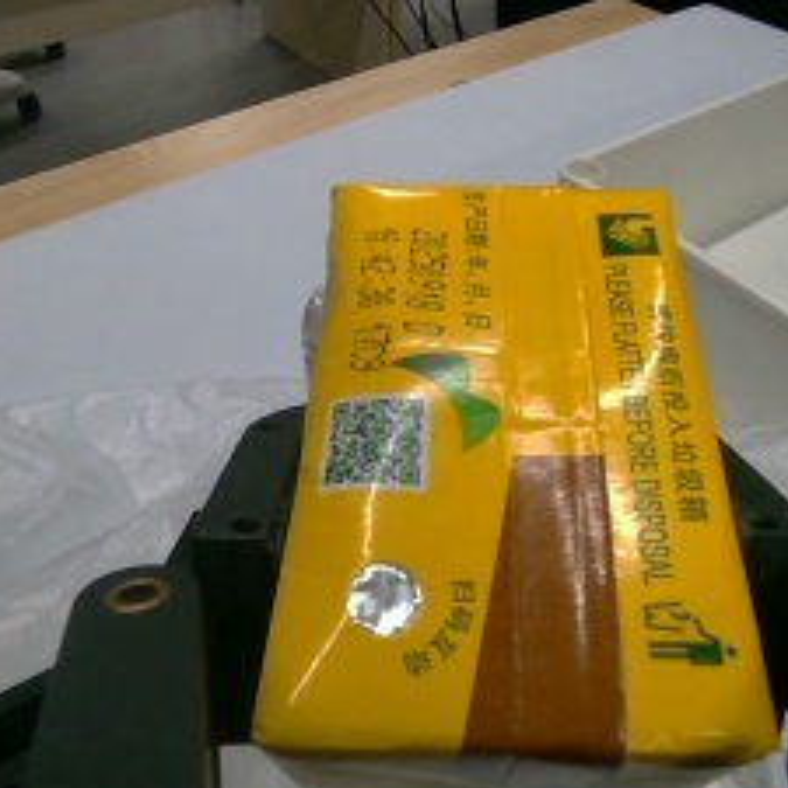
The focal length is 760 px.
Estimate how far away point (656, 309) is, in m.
0.09
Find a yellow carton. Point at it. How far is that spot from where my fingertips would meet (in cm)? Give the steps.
Where the fingertips would meet: at (458, 470), depth ≈ 11.4 cm
Yellow carton: at (513, 611), depth ≈ 7.0 cm
Ahead = object depth − fingertip depth = 7.0 − 11.4 = -4.4 cm
Right of the fingertips ≈ 0.1 cm
Down from the fingertips ≈ 1.0 cm
Total distance = √(ahead² + right² + down²) = √((-4.4)² + 0.1² + 1.0²) = 4.5 cm
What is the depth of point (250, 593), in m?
0.08
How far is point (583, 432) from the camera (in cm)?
8.0
